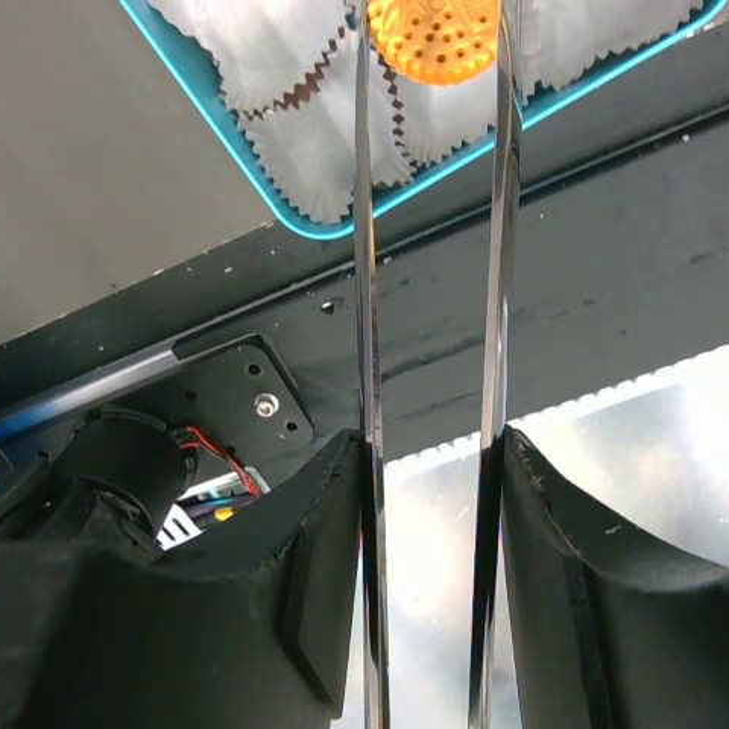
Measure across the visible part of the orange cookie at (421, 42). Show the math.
Real size ≈ 3.4 cm
Edge pixels: (375, 42), (495, 42)
Size in pixels = 495 − 375 = 120 px
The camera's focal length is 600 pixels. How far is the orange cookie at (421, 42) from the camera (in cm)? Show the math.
Distance from the camera = focal length × real size ÷ size in pixels = 600 × 3.4 ÷ 120 = 17.0 cm
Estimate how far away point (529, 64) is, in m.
0.230
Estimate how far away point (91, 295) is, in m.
0.299
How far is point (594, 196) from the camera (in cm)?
28.1
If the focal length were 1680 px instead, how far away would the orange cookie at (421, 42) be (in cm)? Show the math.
Distance from the camera = focal length × real size ÷ size in pixels = 1680 × 3.4 ÷ 120 = 47.6 cm
